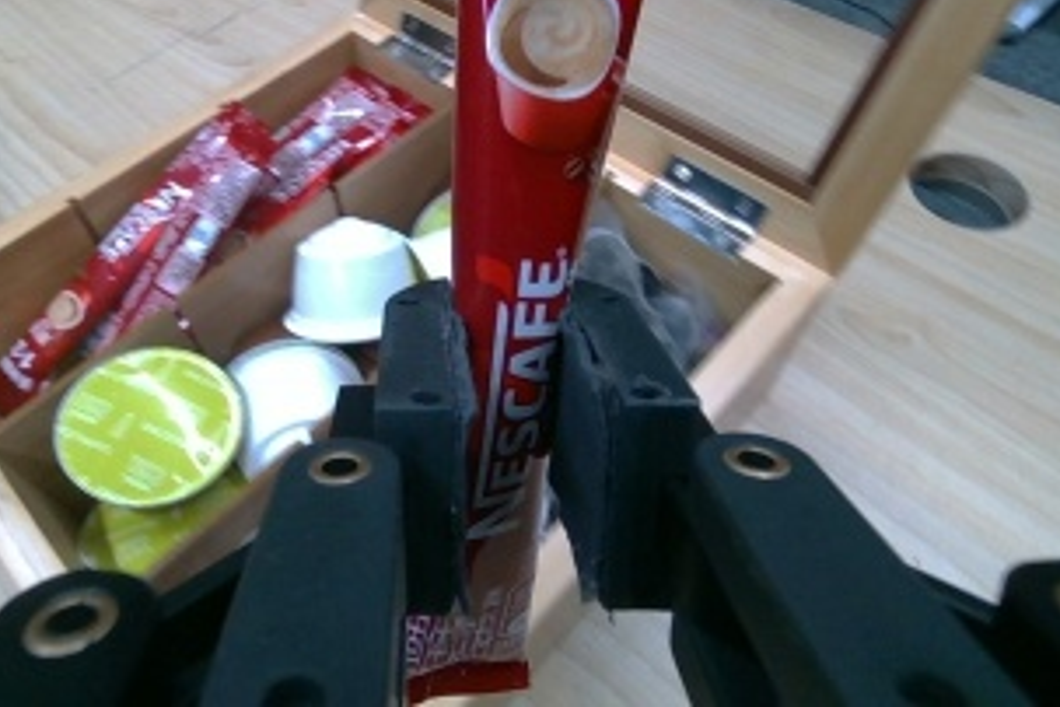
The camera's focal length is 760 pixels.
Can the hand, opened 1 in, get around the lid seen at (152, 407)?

No.

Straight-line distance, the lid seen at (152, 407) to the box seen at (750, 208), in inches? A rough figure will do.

8 in.

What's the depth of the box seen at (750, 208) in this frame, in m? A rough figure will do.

0.25 m.

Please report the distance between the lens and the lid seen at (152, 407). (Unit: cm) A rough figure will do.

23 cm.

